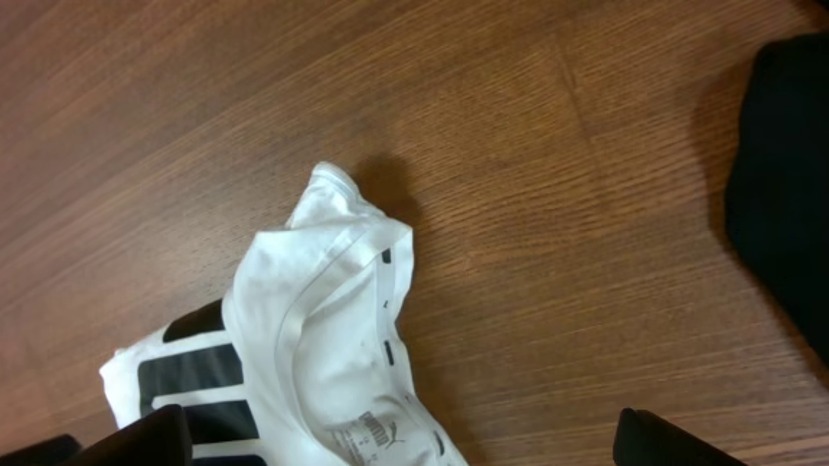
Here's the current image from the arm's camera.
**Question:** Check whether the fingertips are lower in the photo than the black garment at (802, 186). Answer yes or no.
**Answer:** Yes.

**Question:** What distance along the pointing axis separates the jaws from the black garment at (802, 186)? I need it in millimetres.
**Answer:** 121 millimetres from the fingertips.

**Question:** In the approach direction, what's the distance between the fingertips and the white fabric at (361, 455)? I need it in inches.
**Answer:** 3.8 inches ahead.

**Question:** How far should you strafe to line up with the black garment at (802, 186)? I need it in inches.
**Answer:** That's 6.5 inches to the right.

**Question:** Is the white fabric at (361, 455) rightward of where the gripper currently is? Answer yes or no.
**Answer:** No

